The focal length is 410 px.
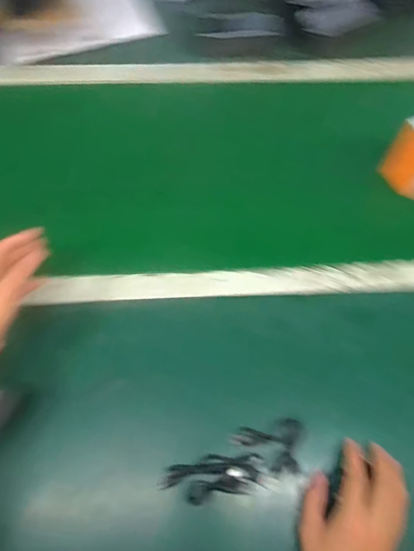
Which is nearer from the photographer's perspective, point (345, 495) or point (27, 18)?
point (345, 495)

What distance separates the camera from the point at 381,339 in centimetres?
52.5

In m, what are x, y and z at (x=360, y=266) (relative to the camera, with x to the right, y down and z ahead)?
(0.227, -0.014, 0.602)

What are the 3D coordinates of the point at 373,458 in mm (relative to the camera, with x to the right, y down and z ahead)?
(194, 213, 470)

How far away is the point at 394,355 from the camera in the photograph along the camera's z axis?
1.728 feet

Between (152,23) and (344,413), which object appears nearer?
(344,413)

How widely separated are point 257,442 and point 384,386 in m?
0.18

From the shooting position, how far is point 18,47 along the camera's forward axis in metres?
0.72

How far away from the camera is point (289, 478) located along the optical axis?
0.49 m

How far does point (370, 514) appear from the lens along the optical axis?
42.6 cm

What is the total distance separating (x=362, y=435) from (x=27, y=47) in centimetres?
83.7

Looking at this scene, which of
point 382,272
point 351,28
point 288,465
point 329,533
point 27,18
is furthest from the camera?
point 351,28

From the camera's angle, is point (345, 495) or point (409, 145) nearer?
point (345, 495)

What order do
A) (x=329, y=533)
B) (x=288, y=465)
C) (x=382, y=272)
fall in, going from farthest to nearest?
(x=382, y=272), (x=288, y=465), (x=329, y=533)

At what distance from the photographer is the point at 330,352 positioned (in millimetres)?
548

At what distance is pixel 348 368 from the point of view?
1.750ft

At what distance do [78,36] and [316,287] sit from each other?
645 mm

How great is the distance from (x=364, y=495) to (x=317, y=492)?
51 mm

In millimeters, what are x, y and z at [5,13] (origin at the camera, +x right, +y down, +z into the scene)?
(-338, -440, 680)

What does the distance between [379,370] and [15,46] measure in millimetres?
797

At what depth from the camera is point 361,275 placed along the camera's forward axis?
594mm

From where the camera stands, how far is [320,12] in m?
0.75

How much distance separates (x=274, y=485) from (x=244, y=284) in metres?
0.26
